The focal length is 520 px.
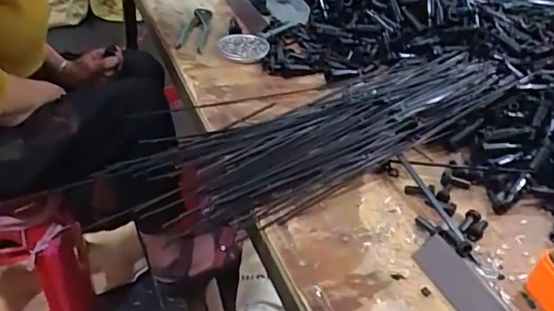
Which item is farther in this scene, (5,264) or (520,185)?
(5,264)

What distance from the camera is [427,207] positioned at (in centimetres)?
65.0

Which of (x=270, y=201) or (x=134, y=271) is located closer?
(x=270, y=201)

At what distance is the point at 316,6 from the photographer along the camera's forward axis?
3.402 ft

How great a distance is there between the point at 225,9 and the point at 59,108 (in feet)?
1.212

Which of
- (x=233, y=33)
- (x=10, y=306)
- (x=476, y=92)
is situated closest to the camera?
(x=476, y=92)

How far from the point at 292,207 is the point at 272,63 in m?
0.346

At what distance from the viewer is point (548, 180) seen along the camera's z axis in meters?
0.682

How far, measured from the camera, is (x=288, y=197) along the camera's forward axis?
62.4cm

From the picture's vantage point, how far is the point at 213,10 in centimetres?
101.3

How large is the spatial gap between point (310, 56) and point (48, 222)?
59.5 centimetres

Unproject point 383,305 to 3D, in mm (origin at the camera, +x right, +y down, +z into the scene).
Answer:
(108, 152, 529)

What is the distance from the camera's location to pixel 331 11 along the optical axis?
102.7cm

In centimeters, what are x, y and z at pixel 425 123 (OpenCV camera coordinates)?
(20.9, -4.4, 73.0)

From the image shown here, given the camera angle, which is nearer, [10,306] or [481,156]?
[481,156]

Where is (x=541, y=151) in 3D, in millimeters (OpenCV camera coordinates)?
(362, -5, 711)

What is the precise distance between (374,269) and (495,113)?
0.358 meters

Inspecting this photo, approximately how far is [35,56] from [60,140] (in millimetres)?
144

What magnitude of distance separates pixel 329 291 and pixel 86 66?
70.9cm

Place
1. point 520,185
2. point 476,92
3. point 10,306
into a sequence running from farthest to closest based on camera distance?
point 10,306, point 476,92, point 520,185

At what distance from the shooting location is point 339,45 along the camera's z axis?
0.943 meters

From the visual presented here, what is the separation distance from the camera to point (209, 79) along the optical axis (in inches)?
32.54

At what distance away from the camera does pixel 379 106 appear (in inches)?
29.56
